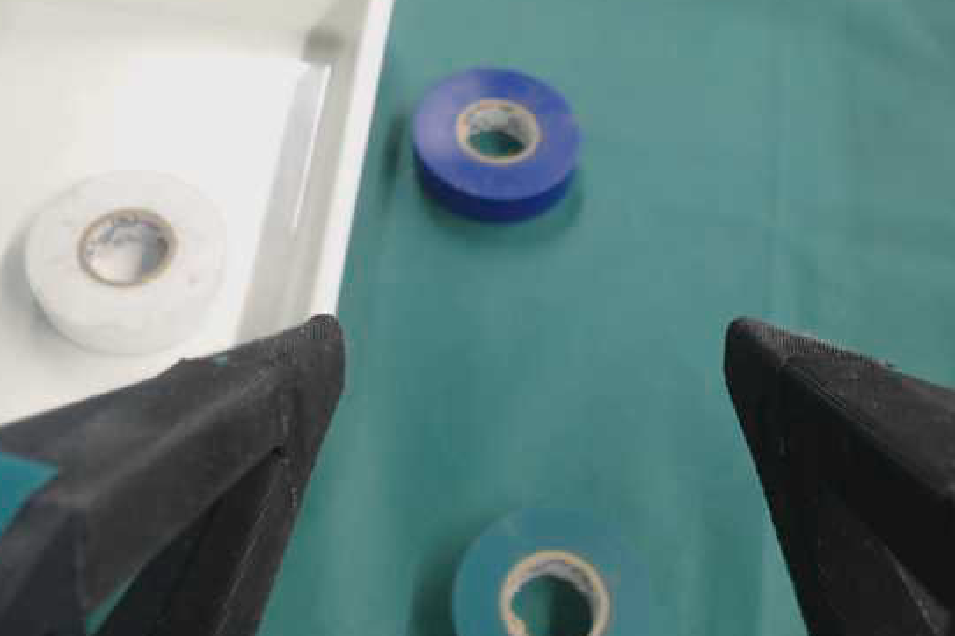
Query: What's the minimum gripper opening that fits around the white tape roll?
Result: 2.9 inches wide.
